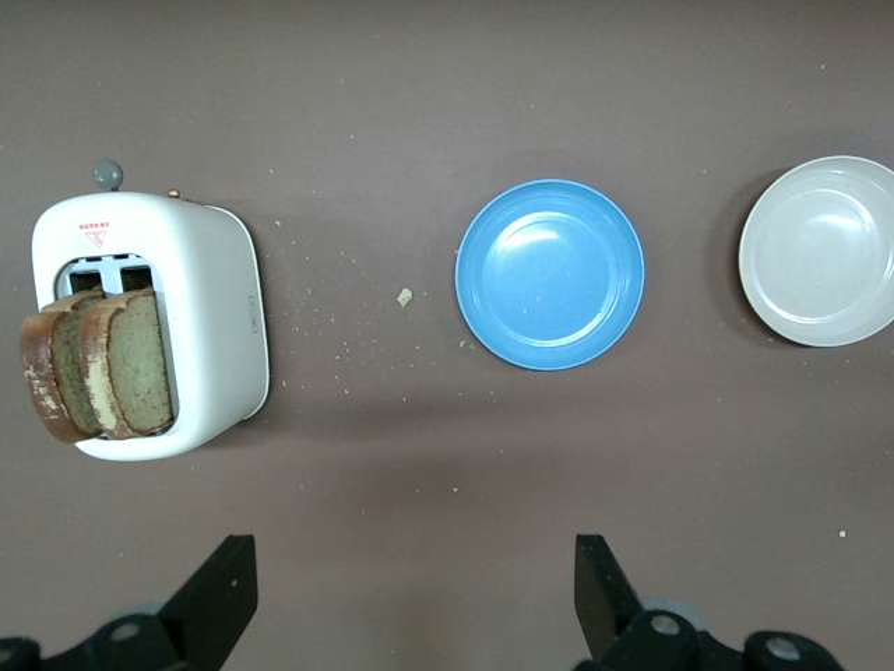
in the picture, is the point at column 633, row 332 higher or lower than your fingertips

Higher.

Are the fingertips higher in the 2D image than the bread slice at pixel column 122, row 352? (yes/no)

No.

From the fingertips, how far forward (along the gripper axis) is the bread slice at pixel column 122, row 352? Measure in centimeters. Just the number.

22.8

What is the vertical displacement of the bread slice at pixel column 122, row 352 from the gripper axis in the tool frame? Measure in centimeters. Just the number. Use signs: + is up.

3.4

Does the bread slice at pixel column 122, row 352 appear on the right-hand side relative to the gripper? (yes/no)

No.

